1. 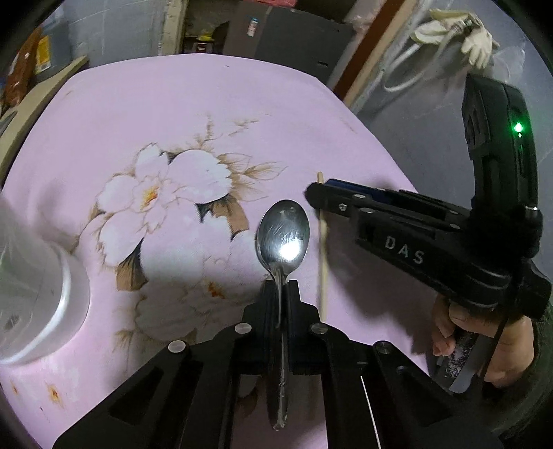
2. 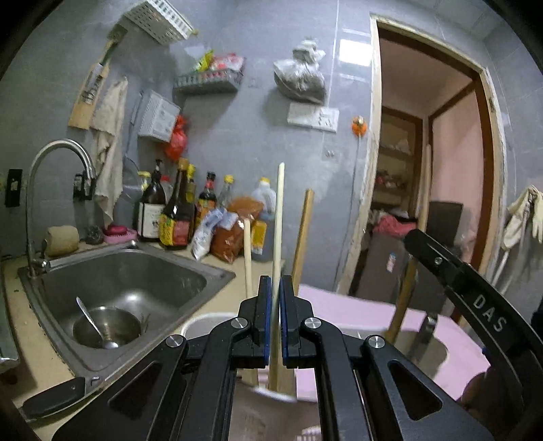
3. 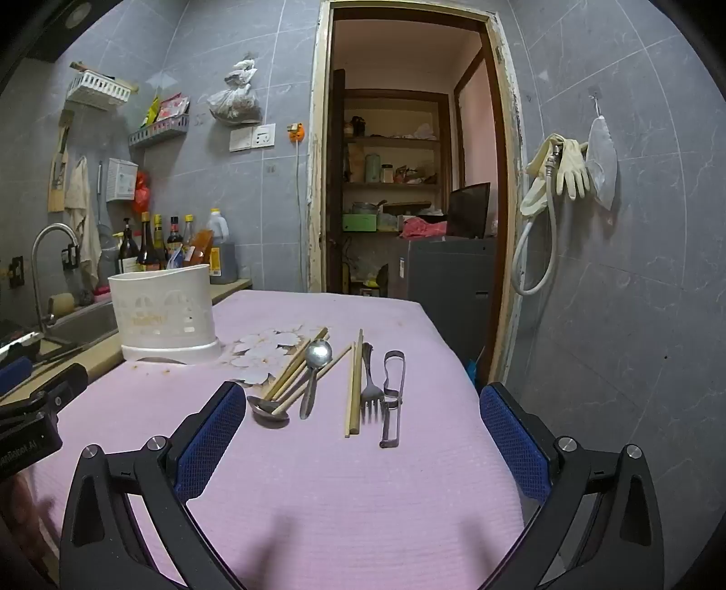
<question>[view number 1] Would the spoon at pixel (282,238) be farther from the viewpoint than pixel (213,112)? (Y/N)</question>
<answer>N</answer>
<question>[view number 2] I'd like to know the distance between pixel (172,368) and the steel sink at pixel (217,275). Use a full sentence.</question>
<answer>The real-world distance between pixel (172,368) and the steel sink at pixel (217,275) is approximately 43.3 cm.</answer>
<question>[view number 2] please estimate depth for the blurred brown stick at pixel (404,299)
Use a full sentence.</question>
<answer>The depth of the blurred brown stick at pixel (404,299) is 12.6 cm.</answer>
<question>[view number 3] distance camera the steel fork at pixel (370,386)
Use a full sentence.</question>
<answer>The z-distance from the camera to the steel fork at pixel (370,386) is 29.4 cm.</answer>
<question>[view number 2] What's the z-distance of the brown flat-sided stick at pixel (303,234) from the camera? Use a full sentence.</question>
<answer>Seen from the camera, the brown flat-sided stick at pixel (303,234) lies at a depth of 16.4 cm.</answer>
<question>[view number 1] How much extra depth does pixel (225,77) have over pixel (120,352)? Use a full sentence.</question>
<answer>Measured from the camera, pixel (225,77) sits behind pixel (120,352) by 13.8 cm.</answer>
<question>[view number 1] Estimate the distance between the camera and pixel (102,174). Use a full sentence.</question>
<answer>The photo places pixel (102,174) at a depth of 11.4 cm.</answer>
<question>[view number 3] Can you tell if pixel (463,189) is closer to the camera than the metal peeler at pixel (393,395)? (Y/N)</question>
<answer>N</answer>
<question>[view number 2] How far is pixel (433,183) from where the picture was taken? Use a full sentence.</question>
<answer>The estimated depth of pixel (433,183) from the camera is 141.4 cm.</answer>
